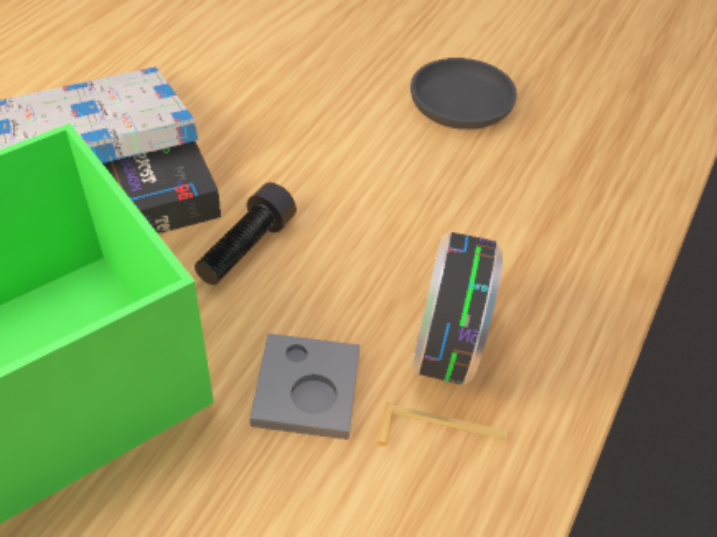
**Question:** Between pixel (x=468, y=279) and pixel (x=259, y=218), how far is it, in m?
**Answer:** 0.167

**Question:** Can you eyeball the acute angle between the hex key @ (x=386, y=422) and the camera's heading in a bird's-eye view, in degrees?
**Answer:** 83

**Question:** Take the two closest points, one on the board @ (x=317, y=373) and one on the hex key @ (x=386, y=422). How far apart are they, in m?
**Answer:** 0.016

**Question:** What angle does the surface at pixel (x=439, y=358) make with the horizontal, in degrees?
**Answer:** 83

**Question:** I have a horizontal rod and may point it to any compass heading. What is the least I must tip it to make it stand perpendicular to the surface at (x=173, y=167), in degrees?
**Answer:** 90

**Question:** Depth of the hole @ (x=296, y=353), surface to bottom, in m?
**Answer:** 0.005

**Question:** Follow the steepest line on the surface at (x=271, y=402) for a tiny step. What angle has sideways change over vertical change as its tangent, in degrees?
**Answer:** 90

